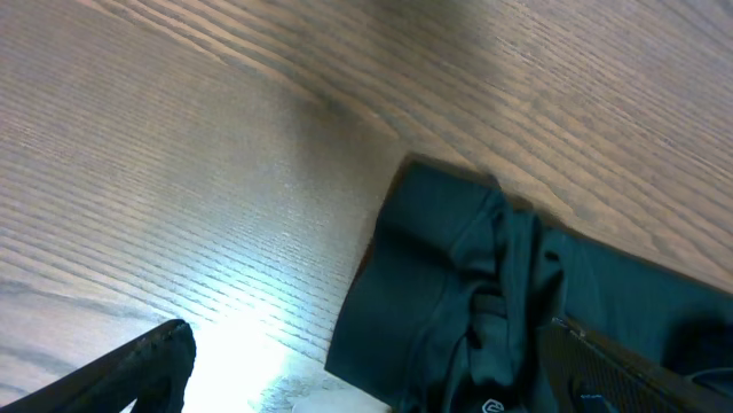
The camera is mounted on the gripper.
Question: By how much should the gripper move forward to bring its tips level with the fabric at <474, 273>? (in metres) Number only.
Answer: 0.163

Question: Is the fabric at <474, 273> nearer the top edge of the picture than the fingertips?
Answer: yes

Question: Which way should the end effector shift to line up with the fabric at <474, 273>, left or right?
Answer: right

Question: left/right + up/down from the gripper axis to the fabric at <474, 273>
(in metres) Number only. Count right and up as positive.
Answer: 0.081, -0.099

